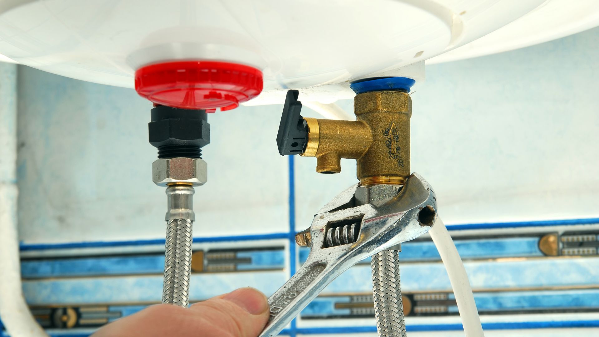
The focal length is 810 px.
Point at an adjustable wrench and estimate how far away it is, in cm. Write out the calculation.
Location: (351, 241)
Endpoints: (260, 335), (427, 183)
Apparent span = sqrt((427 - 260)^2 + (335 - 183)^2) = 226 px
True span: about 10.6 cm
Depth = focal length * true span / apparent span = 810 * 10.6 / 226 = 38.0 cm
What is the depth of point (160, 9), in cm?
30.2
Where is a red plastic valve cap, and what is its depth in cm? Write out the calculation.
Location: (199, 84)
Endpoints: (135, 83), (261, 84)
Apparent span = sqrt((261 - 135)^2 + (84 - 83)^2) = 126 px
True span: about 5.3 cm
Depth = focal length * true span / apparent span = 810 * 5.3 / 126 = 34.1 cm
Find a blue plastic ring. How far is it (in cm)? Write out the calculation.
Location: (382, 84)
Endpoints: (349, 87), (415, 82)
Apparent span = sqrt((415 - 349)^2 + (87 - 82)^2) = 66 px
True span: about 3.3 cm
Depth = focal length * true span / apparent span = 810 * 3.3 / 66 = 40.5 cm
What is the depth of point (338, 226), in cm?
40.3
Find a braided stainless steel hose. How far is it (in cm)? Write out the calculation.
Location: (178, 245)
Endpoints: (175, 305), (181, 184)
Apparent span = sqrt((181 - 175)^2 + (305 - 184)^2) = 121 px
True span: about 6.5 cm
Depth = focal length * true span / apparent span = 810 * 6.5 / 121 = 43.5 cm
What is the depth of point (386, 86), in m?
0.407
